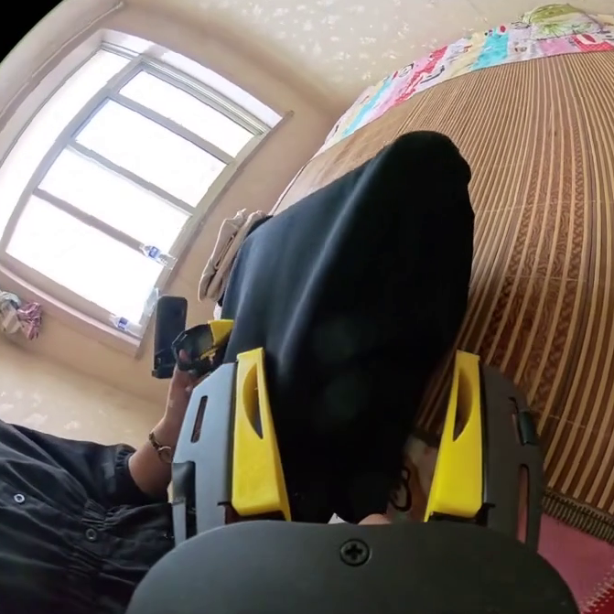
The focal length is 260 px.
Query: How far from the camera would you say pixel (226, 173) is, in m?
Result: About 1.72 m
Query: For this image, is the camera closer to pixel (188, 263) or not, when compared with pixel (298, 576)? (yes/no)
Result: No
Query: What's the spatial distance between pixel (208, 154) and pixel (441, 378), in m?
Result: About 2.15 m
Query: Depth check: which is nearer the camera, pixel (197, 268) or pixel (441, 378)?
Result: Pixel (441, 378)
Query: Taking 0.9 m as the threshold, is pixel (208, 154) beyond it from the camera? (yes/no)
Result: Yes
